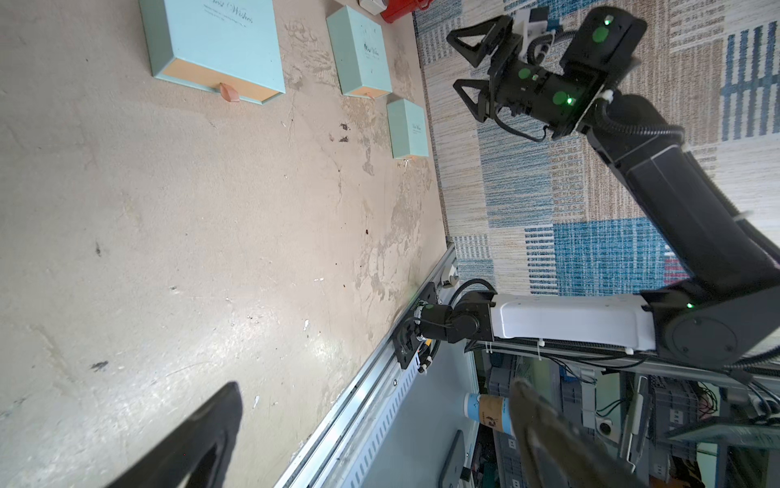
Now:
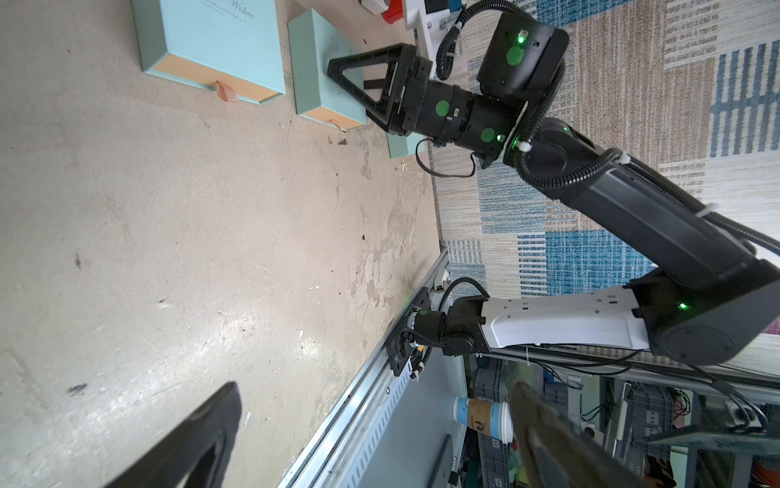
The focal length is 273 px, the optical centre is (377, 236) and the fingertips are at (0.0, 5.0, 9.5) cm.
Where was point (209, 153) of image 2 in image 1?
[214, 151]
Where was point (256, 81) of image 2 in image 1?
[257, 82]
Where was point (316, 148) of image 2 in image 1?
[318, 145]
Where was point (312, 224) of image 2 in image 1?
[316, 218]
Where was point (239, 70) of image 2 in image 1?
[240, 71]
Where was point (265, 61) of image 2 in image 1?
[264, 62]
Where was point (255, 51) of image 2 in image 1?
[255, 54]
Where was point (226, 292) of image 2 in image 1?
[234, 282]
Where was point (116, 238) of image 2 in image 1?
[131, 229]
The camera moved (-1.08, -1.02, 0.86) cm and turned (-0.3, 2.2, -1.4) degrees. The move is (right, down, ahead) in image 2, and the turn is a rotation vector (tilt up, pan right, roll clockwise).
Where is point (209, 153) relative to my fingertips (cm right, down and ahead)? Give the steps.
In image 1: (214, 151)
Lens distortion: small
Corrected for the turn = (214, 151) rotated by (0.3, -2.2, 1.4) degrees = (201, 143)
Disparity in y = 143 - 153 = -10 px
Pixels from centre = 143 - 236 = -93 px
Depth = (focal length × move down - pixels from centre × move ahead) / disparity = (273 × (-1.02) - (-93) × 0.86) / (-10) = (-278.46 - (-79.98)) / (-10) = -198.48 / (-10) = 19.8 cm
Right of the camera ≈ -12.2 cm
Down from the camera ≈ -5.6 cm
From the fingertips = (right, down, depth) - fingertips = (-12.2, -5.6, 19.8) - (0.0, 5.0, 9.5) = (-12.2, -10.6, 10.3) cm
Between the fingers? no
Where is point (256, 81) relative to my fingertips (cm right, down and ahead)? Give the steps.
In image 1: (257, 82)
Lens distortion: small
Corrected for the turn = (257, 82) rotated by (0.3, -2.2, 1.4) degrees = (248, 74)
Disparity in x = 248 - 256 = -8 px, too small to triangulate
Depth by eye ≈ 20.1 cm
Right of the camera ≈ -8.9 cm
Down from the camera ≈ -10.7 cm
From the fingertips = (right, down, depth) - fingertips = (-8.9, -10.7, 20.1) - (0.0, 5.0, 9.5) = (-8.9, -15.7, 10.6) cm
Between the fingers? no
